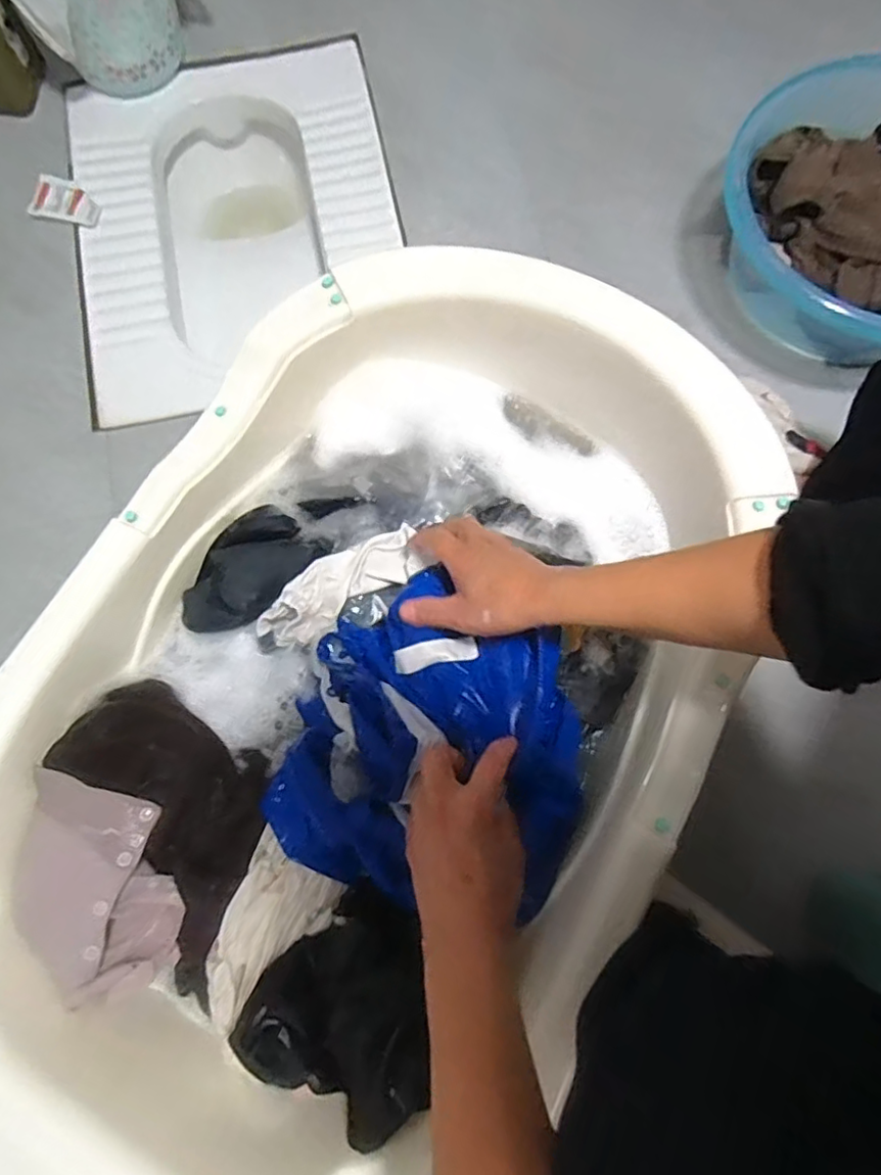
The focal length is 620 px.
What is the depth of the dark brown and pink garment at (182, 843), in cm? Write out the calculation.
Edge pixels: (51, 747), (208, 1010)
Physical span ≈ 24.9 cm
Span in the image = sqrt((208 - 51)^2 + (1010 - 747)^2) = 306 px
Distance = focal length * physical span / span in the image = 620 * 24.9 / 306 = 50.5 cm
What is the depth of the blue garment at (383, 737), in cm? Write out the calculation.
Edge pixels: (444, 569), (337, 882)
Physical span ≈ 27.8 cm
Span in the image = sqrt((444 - 337)^2 + (882 - 569)^2) = 331 px
Distance = focal length * physical span / span in the image = 620 * 27.8 / 331 = 52.1 cm
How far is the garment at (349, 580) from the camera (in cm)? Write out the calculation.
Edge pixels: (259, 643), (414, 533)
Physical span ≈ 18.1 cm
Span in the image = sqrt((414 - 259)^2 + (643 - 533)^2) = 190 px
Distance = focal length * physical span / span in the image = 620 * 18.1 / 190 = 59.1 cm
